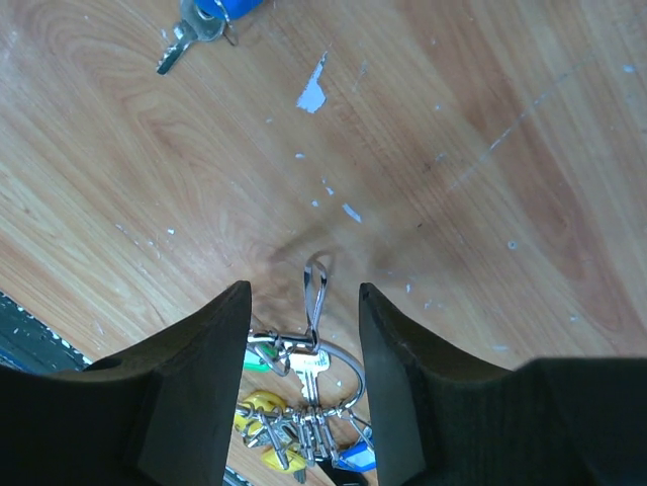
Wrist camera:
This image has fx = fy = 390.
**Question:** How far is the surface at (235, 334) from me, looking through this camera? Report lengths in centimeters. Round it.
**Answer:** 12 centimeters

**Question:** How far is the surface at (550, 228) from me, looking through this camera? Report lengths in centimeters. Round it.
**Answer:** 12 centimeters

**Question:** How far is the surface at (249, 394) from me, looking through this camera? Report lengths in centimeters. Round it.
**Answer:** 22 centimeters

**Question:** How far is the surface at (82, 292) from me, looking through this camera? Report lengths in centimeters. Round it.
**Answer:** 21 centimeters

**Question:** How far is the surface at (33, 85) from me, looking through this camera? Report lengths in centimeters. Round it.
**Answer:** 14 centimeters

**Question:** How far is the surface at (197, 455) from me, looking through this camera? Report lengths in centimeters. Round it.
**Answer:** 9 centimeters

